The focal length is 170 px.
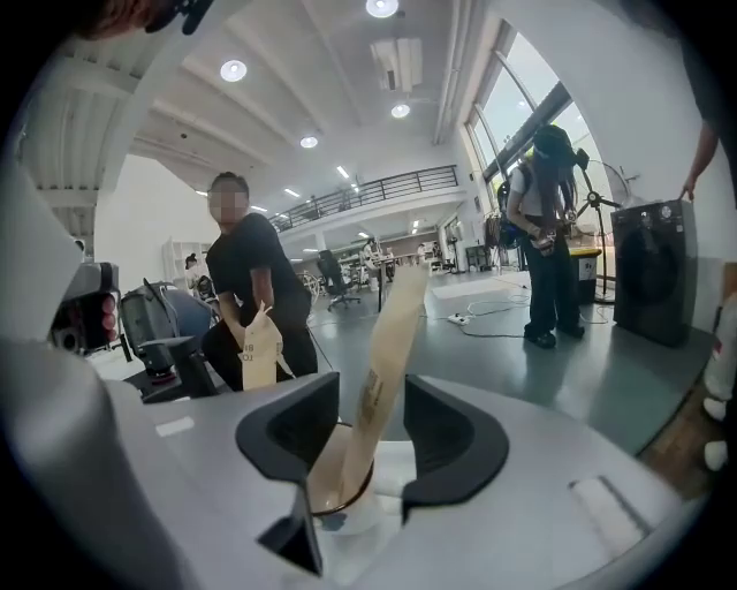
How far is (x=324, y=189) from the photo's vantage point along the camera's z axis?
6481 millimetres

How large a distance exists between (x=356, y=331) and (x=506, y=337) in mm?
1475

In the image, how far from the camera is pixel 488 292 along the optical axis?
233.7 centimetres

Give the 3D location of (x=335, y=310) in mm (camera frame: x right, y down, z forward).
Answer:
(-706, 399, 3325)

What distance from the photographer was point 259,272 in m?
0.687

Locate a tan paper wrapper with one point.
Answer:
(382, 334)

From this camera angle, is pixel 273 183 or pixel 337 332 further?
pixel 273 183

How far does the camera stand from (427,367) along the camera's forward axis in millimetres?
1009

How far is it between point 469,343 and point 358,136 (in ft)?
21.961

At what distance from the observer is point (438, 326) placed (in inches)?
63.22

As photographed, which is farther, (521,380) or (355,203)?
(355,203)

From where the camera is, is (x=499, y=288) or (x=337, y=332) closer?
(x=337, y=332)

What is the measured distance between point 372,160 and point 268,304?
6.857m

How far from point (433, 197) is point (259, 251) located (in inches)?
230.47

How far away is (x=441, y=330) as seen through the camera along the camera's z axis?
149.8 cm

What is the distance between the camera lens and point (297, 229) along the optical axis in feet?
20.540

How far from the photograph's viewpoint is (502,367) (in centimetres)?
80.7

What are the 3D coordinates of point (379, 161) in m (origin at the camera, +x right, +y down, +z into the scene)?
(0.277, -4.758, 5.597)
